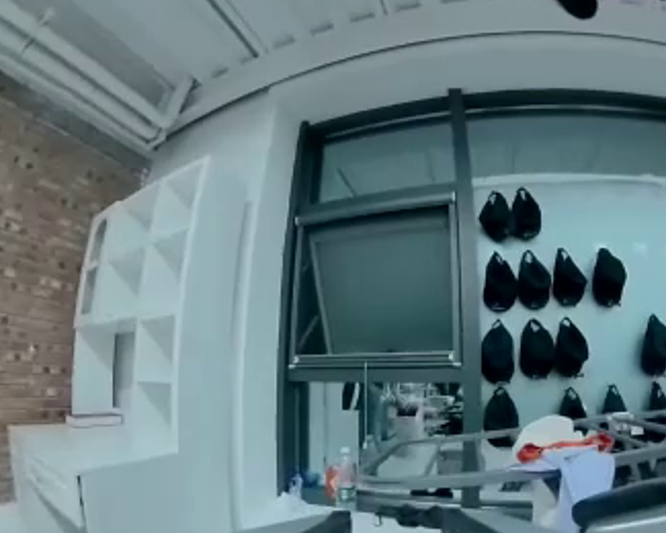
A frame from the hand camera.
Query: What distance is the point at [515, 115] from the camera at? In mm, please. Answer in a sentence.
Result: The point at [515, 115] has a depth from the camera of 1639 millimeters.
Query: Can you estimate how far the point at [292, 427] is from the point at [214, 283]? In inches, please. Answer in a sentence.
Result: Going straight from the point at [214, 283] to the point at [292, 427] covers 32.0 inches.
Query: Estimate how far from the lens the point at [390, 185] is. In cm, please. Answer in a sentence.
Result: Measured from the camera, the point at [390, 185] is 184.1 centimeters away.
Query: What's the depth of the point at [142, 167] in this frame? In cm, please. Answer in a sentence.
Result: The range from the camera to the point at [142, 167] is 224.6 centimeters.
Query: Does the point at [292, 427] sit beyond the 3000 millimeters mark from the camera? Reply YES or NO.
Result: NO
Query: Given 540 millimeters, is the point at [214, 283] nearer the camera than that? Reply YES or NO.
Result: NO
